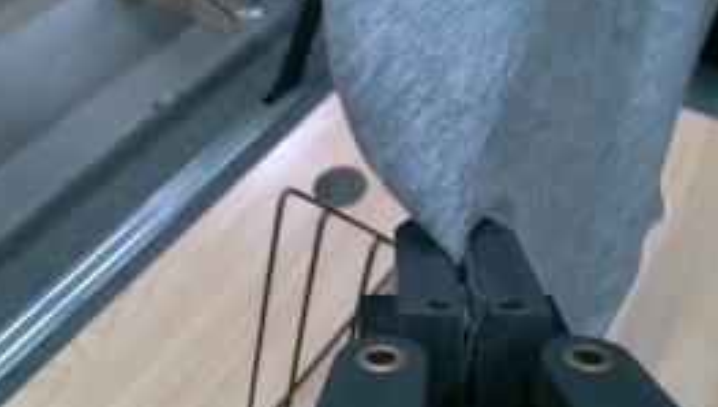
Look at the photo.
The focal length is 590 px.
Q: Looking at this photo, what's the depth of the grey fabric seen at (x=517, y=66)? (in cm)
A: 8.9 centimeters
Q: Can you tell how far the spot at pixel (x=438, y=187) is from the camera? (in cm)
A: 9.3 centimeters
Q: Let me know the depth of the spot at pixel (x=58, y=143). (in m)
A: 1.504 meters
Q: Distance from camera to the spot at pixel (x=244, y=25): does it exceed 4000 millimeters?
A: no
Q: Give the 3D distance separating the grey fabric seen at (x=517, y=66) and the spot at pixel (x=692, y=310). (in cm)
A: 40.6 centimeters
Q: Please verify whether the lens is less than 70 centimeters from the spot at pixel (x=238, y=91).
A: no
